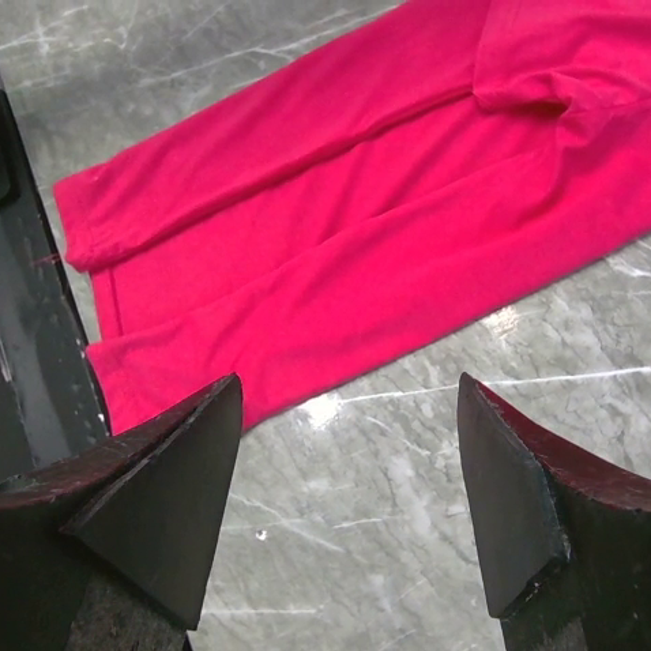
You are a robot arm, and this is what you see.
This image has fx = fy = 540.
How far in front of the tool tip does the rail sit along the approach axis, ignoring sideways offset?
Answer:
0.191 m.
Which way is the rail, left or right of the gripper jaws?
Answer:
Left.
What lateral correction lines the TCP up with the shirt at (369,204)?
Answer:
0.006 m to the right.
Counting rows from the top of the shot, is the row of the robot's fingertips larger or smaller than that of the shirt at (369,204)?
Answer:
Larger.
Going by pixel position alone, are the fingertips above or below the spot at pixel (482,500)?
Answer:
Above.
